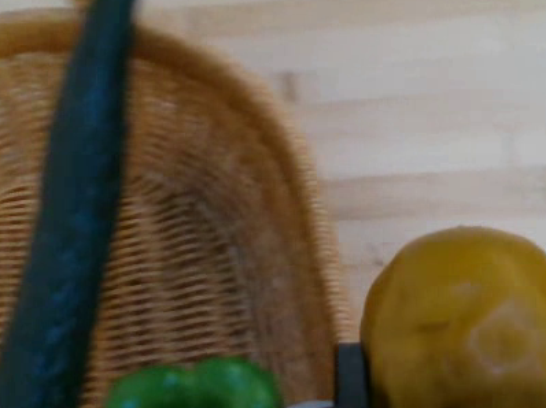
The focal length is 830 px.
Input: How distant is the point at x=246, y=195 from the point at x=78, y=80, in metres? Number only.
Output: 0.098
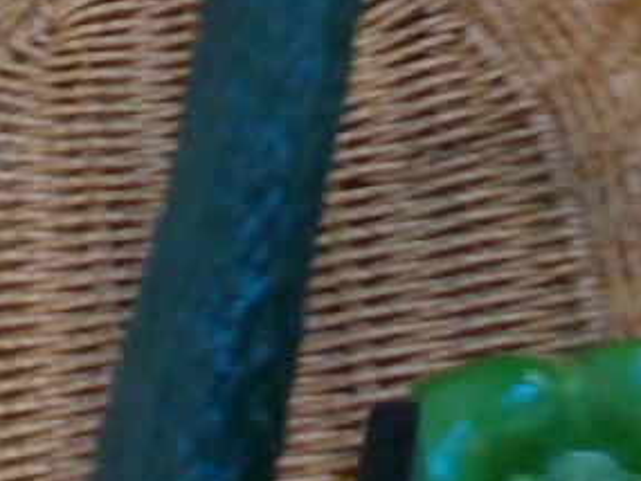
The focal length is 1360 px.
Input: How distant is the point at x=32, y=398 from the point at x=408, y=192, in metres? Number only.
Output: 0.104
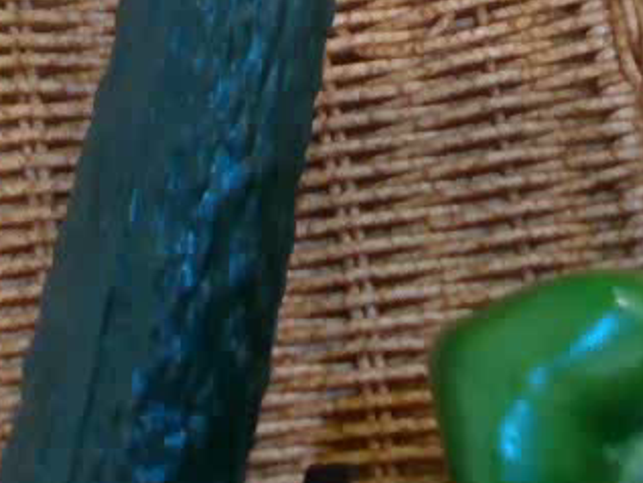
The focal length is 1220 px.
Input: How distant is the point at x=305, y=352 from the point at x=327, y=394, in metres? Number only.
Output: 0.009
